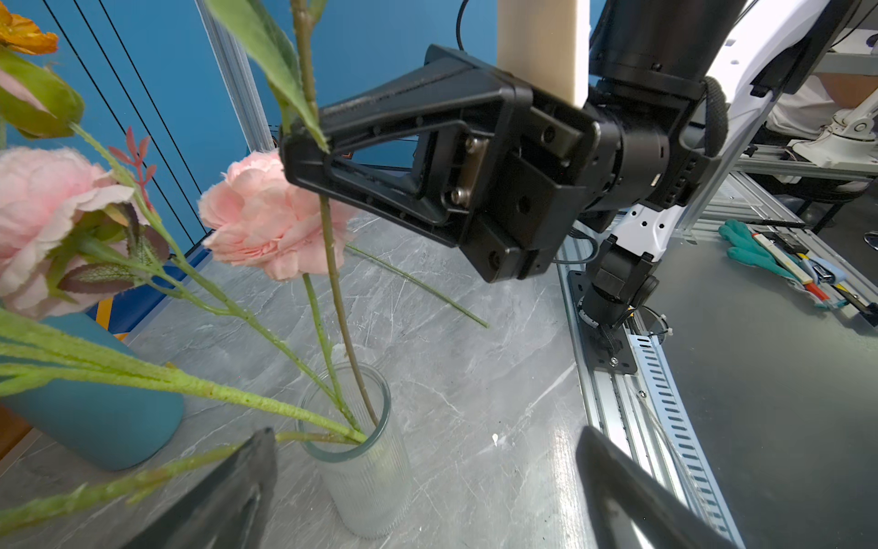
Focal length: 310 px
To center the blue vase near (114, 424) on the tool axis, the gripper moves 13.1 in left and 7.9 in down.
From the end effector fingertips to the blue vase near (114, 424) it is 16.6 in.
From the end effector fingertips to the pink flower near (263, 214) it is 4.9 in.
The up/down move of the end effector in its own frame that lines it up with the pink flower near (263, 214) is 1.6 in up.
